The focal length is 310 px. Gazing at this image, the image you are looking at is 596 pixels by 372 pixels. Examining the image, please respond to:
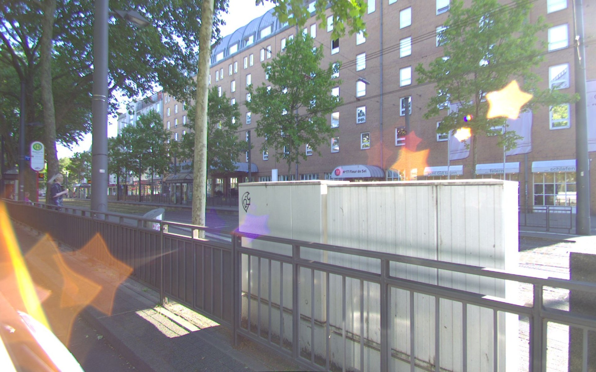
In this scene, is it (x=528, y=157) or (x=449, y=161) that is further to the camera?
(x=449, y=161)

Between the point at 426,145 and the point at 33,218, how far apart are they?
27532 millimetres

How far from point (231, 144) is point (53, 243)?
71.9 feet

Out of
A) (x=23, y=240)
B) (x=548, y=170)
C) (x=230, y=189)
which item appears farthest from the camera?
(x=230, y=189)

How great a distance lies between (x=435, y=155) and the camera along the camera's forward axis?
89.9 feet

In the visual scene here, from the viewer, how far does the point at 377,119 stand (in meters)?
31.4

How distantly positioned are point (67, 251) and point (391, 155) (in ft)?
91.1

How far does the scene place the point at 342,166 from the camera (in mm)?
34187

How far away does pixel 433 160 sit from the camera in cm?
2751

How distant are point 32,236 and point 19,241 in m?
0.92

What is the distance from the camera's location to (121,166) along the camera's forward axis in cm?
4430

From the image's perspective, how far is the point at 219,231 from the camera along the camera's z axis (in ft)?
42.2

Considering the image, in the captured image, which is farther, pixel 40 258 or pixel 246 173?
pixel 246 173

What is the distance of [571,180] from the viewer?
21.5m

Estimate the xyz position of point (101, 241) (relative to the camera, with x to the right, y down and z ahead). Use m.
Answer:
(-3.32, 0.94, 5.36)

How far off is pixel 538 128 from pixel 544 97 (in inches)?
565

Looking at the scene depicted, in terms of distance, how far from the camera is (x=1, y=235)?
9912 millimetres

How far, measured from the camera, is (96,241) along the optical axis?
549cm

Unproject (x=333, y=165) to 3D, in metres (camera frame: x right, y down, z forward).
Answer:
(4.50, -2.14, 35.00)

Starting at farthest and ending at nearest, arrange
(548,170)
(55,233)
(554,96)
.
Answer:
(548,170) > (554,96) > (55,233)

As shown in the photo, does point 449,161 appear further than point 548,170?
Yes

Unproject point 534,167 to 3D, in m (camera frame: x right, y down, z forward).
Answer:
(17.49, -1.24, 22.44)

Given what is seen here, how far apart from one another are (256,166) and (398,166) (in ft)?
69.3
